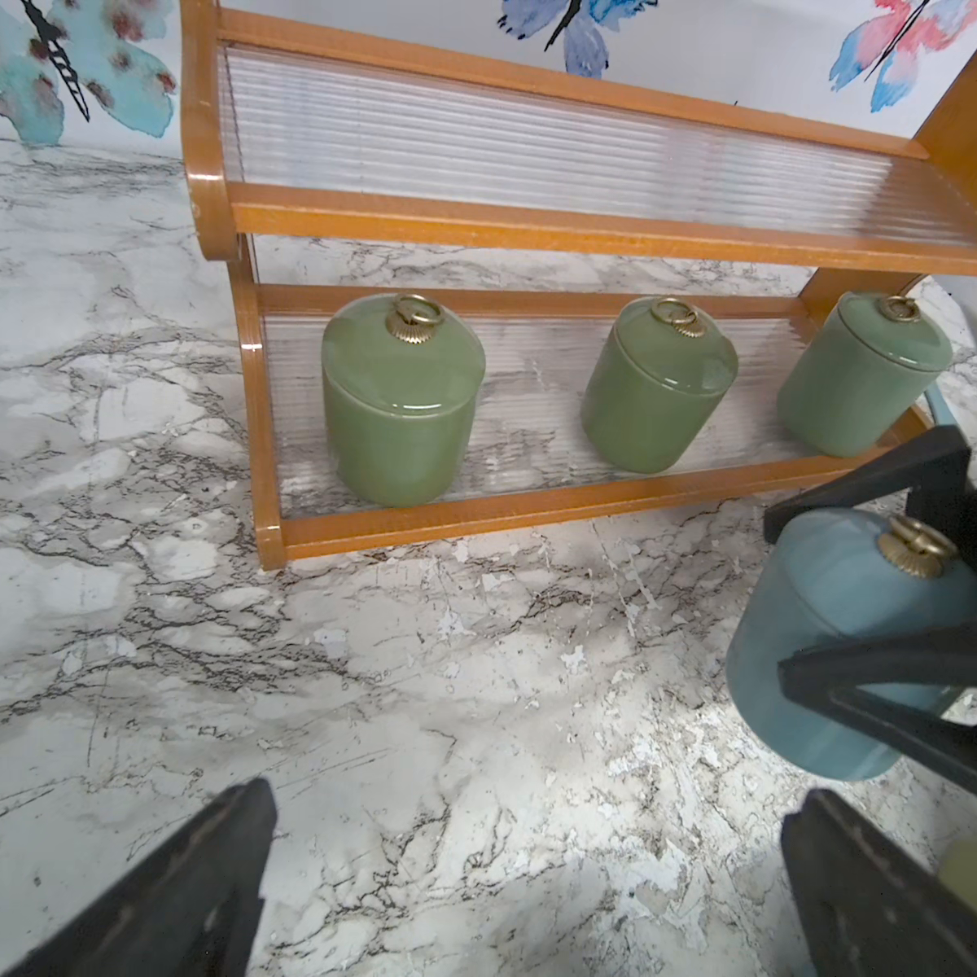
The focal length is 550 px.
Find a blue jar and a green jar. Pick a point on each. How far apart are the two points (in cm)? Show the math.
Blue jar: at (861, 575), depth ≈ 18.8 cm
Green jar: at (400, 351), depth ≈ 24.1 cm
Difference across the image ≈ 19.0 cm
Depth difference = 24.1 − 18.8 = 5.3 cm
Distance = √(difference across the image² + depth difference²) = √(19.0² + 5.3²) = 19.7 cm
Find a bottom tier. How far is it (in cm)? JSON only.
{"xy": [536, 476], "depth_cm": 35.1}
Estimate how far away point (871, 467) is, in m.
0.23
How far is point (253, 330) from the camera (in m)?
0.28
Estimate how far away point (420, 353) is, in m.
0.24
